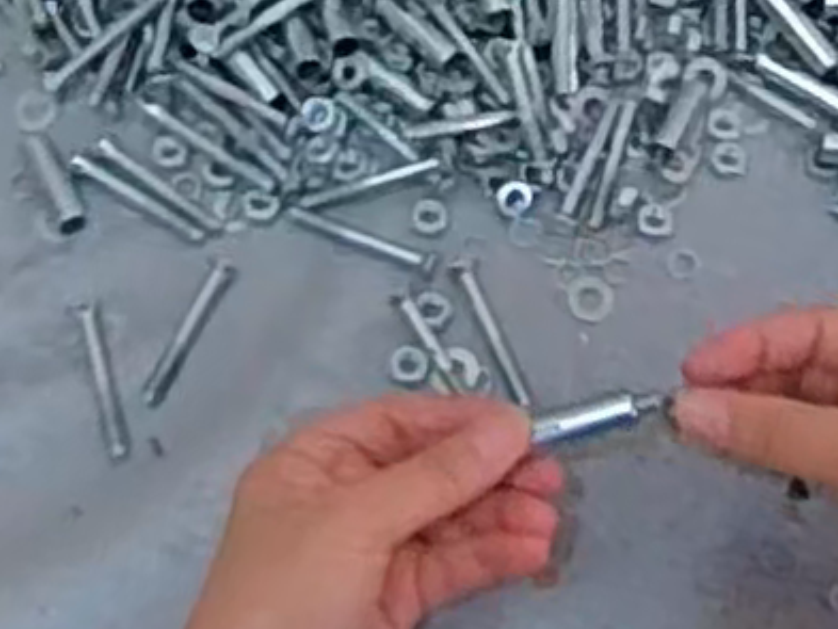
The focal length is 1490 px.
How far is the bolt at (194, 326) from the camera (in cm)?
50.8
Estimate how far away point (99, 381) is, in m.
0.495
